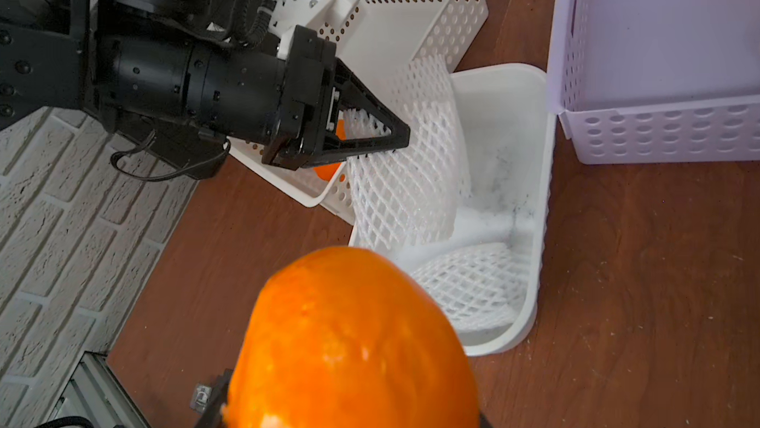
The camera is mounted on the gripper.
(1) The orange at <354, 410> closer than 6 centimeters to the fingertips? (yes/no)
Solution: yes
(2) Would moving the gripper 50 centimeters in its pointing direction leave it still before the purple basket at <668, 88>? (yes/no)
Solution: no
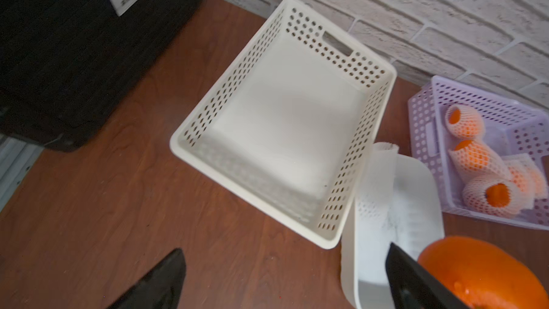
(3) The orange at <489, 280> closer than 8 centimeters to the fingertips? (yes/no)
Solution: no
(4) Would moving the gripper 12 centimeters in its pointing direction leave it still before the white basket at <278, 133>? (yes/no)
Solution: yes
